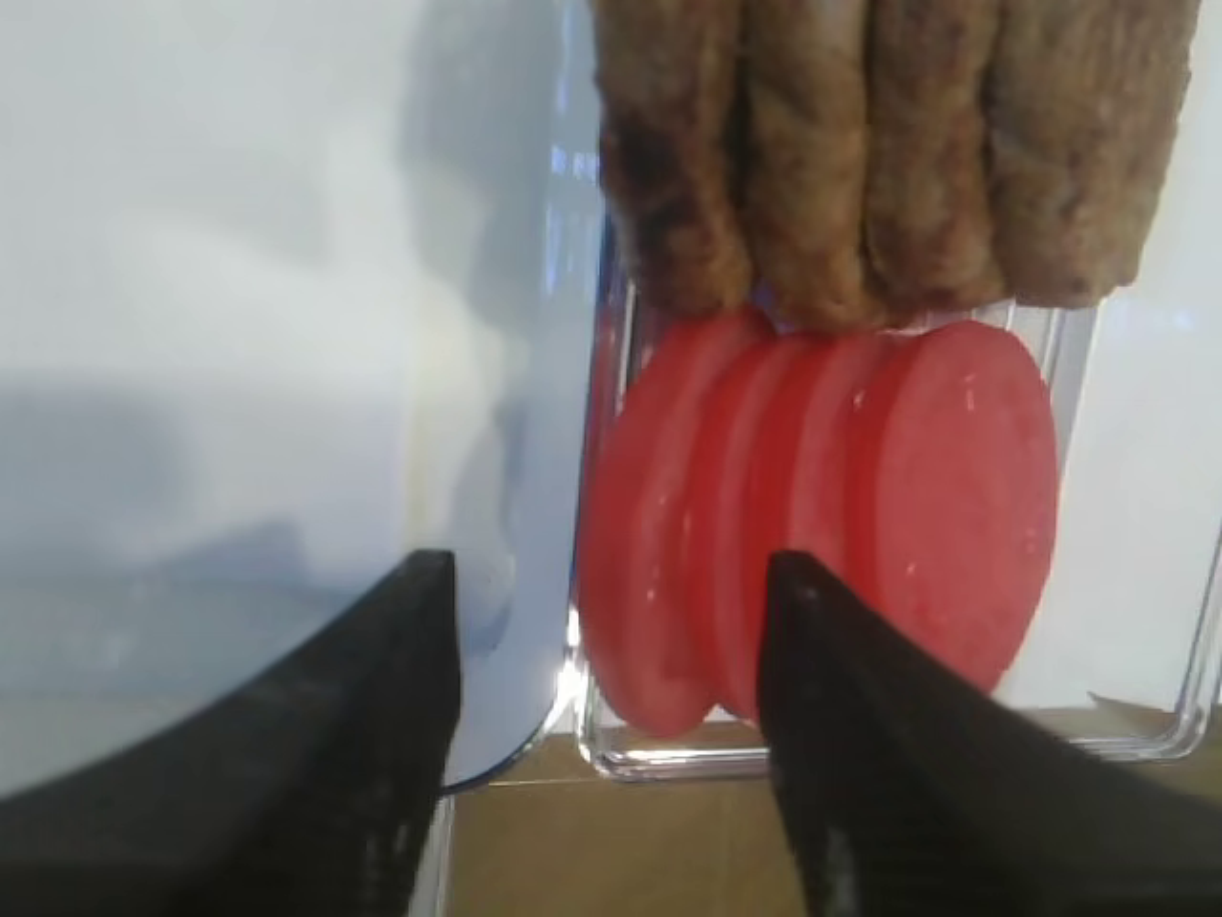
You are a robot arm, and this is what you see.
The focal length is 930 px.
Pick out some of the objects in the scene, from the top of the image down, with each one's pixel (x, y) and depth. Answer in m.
- brown sausage: [806, 67]; 0.127 m
- brown sausage: [667, 69]; 0.113 m
- brown sausage: [1087, 96]; 0.144 m
- brown sausage: [928, 226]; 0.144 m
- white tray: [296, 297]; 0.183 m
- red tomato slice: [797, 470]; 0.159 m
- red tomato slice: [953, 490]; 0.188 m
- red tomato slice: [713, 545]; 0.152 m
- red tomato slice: [640, 652]; 0.153 m
- clear plastic container: [1121, 654]; 0.252 m

